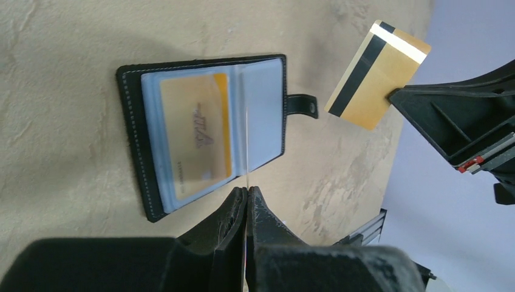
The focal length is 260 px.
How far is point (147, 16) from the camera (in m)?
0.151
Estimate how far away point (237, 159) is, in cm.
22.5
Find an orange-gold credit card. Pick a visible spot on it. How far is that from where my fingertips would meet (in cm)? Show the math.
Where the fingertips would meet: at (247, 192), depth ≈ 14.8 cm
Orange-gold credit card: at (390, 55), depth ≈ 21.3 cm
Ahead = object depth − fingertip depth = 21.3 − 14.8 = 6.5 cm
Right of the fingertips ≈ 11.4 cm
Down from the fingertips ≈ -10.2 cm
Distance = √(ahead² + right² + down²) = √(6.5² + 11.4² + (-10.2)²) = 16.6 cm
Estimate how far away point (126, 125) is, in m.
0.153
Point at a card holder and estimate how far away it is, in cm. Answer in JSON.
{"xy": [188, 98], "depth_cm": 17.4}
